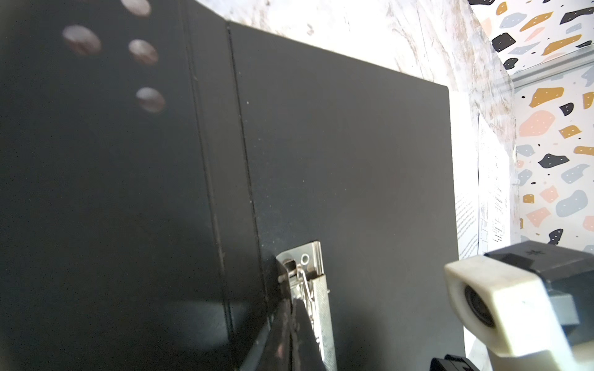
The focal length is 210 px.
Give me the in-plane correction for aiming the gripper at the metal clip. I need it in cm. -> right: 0.5 cm; up: 0.5 cm
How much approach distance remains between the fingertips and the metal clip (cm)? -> 1.5 cm
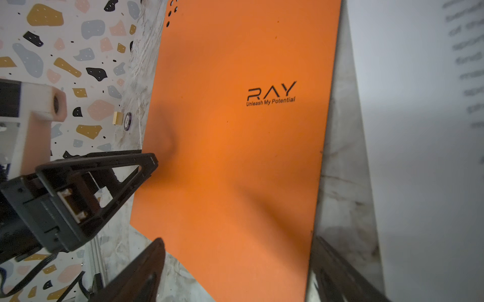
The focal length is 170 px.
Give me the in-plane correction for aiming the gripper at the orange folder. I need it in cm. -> left: 0.2 cm; up: 3.2 cm
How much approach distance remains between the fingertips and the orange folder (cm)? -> 7.1 cm
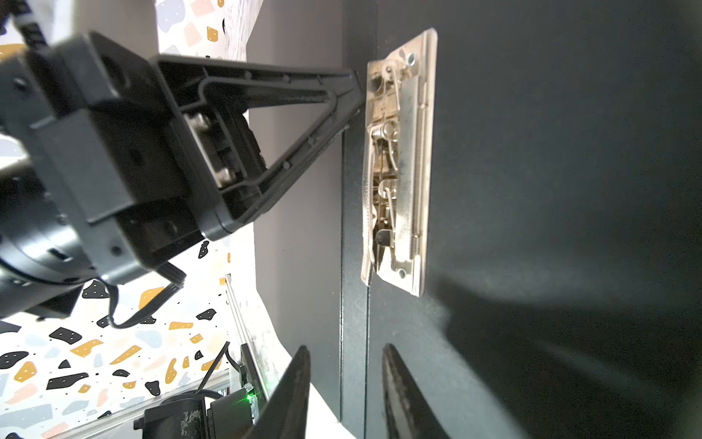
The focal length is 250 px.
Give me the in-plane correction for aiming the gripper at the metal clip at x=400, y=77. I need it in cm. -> right: 2.3 cm; up: 9.0 cm
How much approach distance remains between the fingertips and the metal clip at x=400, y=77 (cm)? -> 4.7 cm
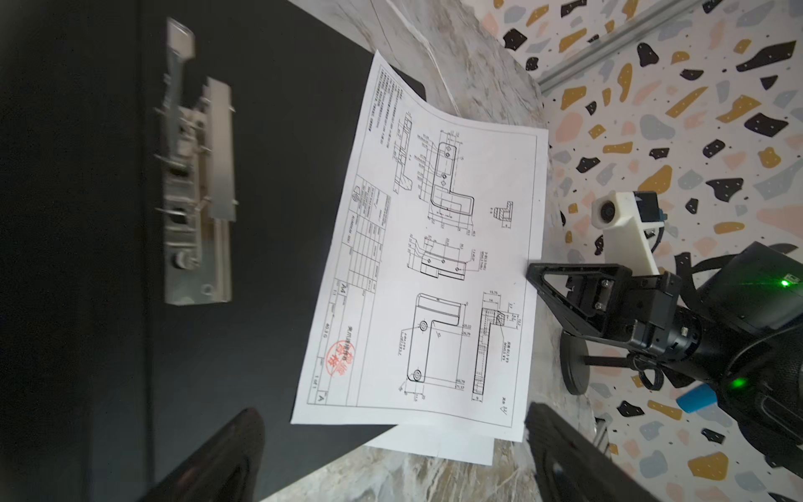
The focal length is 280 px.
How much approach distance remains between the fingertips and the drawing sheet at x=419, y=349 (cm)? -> 12.6 cm
